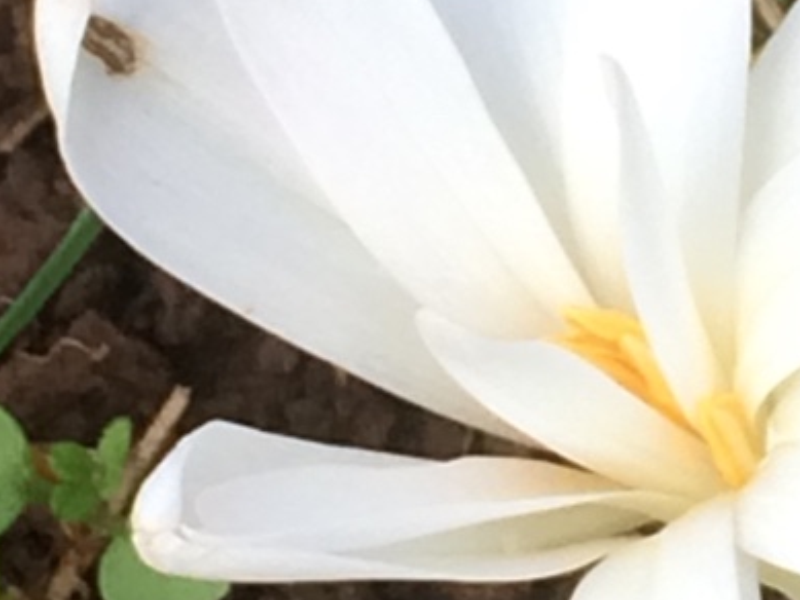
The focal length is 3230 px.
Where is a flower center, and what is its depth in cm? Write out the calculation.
Pixel: (655, 391)
Edges: (566, 307), (755, 465)
Apparent size = sqrt((755 - 566)^2 + (465 - 307)^2) = 246 px
Actual size ≈ 1.4 cm
Depth = focal length * actual size / apparent size = 3230 * 1.4 / 246 = 18.4 cm
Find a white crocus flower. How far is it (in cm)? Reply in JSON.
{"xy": [669, 247], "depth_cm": 17.3}
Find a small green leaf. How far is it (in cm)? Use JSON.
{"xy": [153, 592], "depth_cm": 22.4}
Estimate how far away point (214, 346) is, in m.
0.244
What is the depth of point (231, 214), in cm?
18.3
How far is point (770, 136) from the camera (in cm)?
18.5
